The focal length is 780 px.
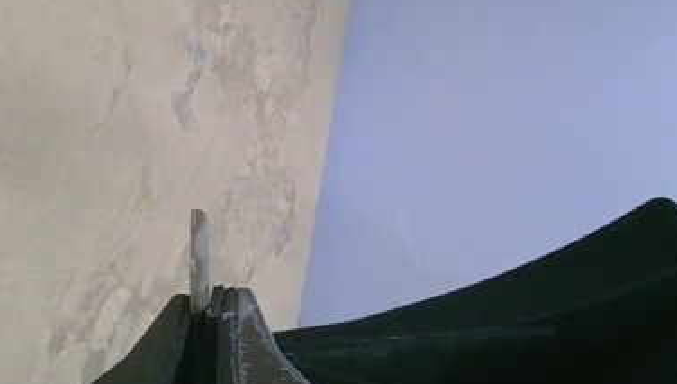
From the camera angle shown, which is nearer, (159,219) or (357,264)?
(159,219)

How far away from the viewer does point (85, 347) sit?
41.0 cm

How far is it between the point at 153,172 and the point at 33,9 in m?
0.149

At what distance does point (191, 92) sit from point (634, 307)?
36.3 centimetres

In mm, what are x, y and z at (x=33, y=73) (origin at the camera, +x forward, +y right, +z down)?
(332, -137, -53)

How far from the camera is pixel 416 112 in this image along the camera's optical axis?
857 millimetres

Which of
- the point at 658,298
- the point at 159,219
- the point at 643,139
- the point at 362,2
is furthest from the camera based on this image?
the point at 362,2

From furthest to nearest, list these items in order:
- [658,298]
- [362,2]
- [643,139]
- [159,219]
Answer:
[362,2] > [643,139] > [159,219] > [658,298]

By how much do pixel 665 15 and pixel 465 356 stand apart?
730 millimetres

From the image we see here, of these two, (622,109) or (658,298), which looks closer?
(658,298)

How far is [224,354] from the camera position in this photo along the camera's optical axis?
4.32 inches

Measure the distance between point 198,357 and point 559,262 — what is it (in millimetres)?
100

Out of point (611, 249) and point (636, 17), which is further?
point (636, 17)

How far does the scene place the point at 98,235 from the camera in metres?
0.404

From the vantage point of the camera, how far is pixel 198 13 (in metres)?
0.485

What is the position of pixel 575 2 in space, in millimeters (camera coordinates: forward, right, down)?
(833, 244, -198)

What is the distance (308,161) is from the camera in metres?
0.776

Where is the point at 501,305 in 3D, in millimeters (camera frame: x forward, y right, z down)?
(183, 37, 26)

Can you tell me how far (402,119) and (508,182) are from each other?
0.430ft

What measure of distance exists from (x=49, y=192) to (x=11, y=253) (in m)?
0.036

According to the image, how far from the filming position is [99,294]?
41.6cm

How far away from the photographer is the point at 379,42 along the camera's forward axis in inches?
34.50

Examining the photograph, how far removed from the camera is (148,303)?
18.65 inches
